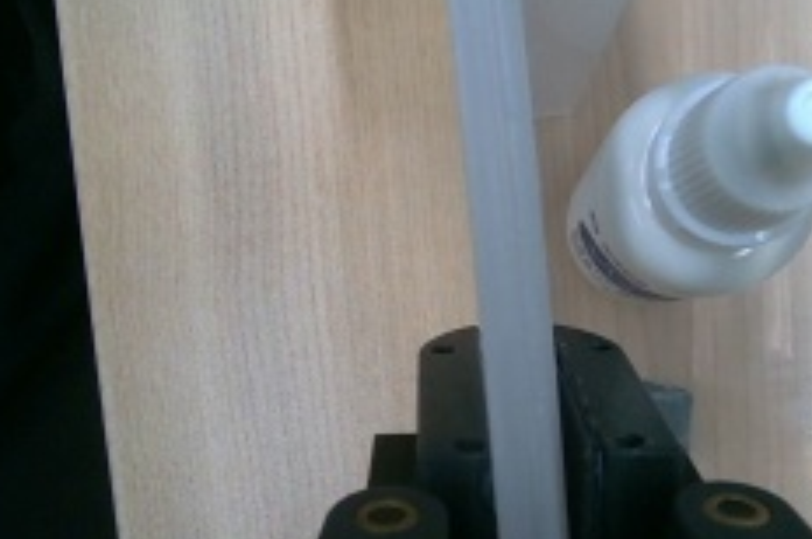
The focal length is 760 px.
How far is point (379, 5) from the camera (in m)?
0.16
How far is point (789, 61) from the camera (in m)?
0.15
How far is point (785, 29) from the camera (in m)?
0.15
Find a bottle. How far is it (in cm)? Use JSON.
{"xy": [705, 183], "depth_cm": 8.6}
